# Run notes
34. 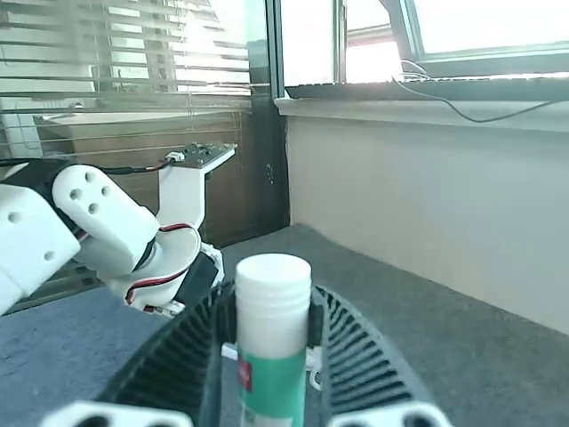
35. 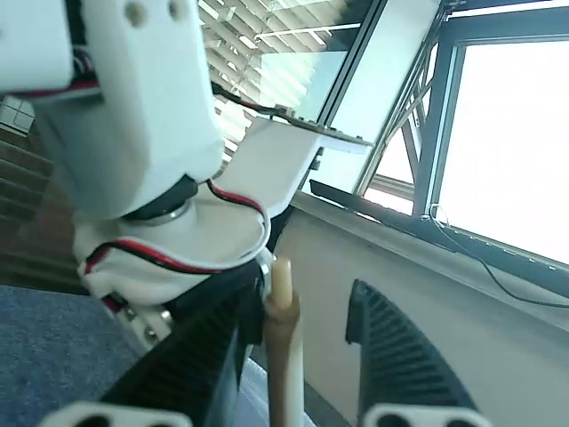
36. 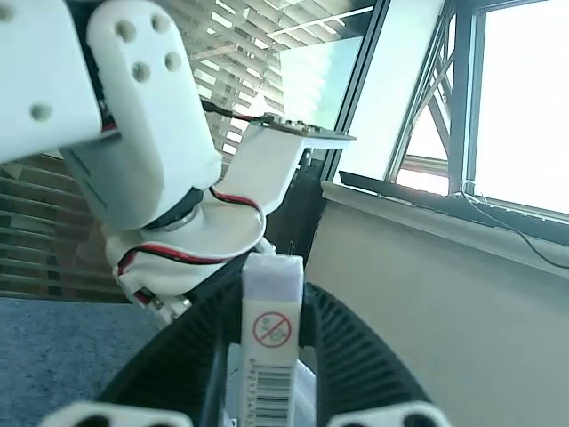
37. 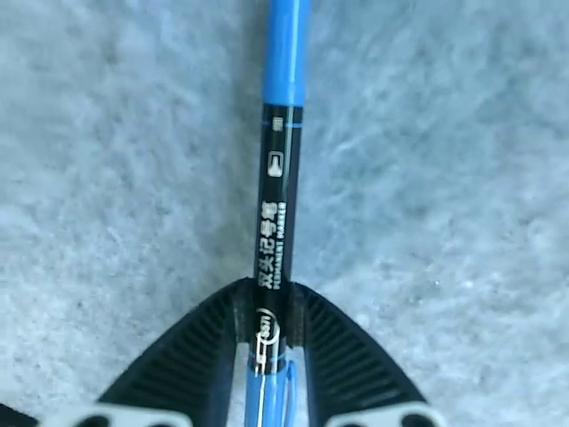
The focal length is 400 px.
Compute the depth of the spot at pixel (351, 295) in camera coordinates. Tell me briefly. The depth of the spot at pixel (351, 295) is 5.1 inches.
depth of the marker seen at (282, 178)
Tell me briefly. The depth of the marker seen at (282, 178) is 3.9 inches.
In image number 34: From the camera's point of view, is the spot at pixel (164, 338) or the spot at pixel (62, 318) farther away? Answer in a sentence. Between the spot at pixel (62, 318) and the spot at pixel (164, 338), the more distant from the lens is the spot at pixel (62, 318).
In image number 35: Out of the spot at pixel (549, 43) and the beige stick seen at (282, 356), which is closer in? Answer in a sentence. Between the beige stick seen at (282, 356) and the spot at pixel (549, 43), the nearer to the camera turns out to be the beige stick seen at (282, 356).
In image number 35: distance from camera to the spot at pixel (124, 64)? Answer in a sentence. The spot at pixel (124, 64) has a depth from the camera of 3.3 inches.
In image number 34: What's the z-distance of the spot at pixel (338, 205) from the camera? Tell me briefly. The spot at pixel (338, 205) sits 30.4 inches from the camera.
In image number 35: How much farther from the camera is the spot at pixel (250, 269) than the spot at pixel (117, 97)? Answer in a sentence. The extra depth of the spot at pixel (250, 269) over the spot at pixel (117, 97) is 1.9 inches.
